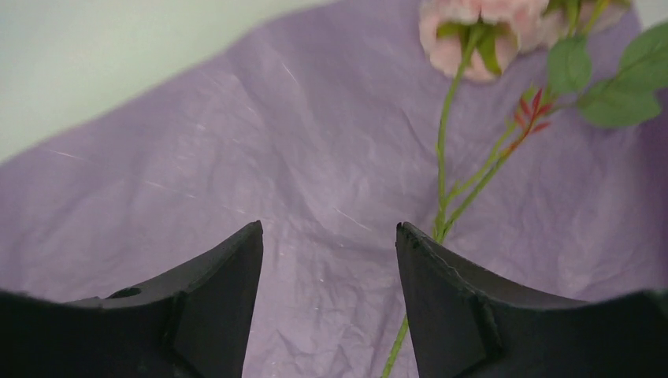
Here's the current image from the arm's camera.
required lateral move for the bouquet seen at (479, 33): right
the bouquet seen at (479, 33) forward offset from fingertips along the gripper's axis: 5.4 inches
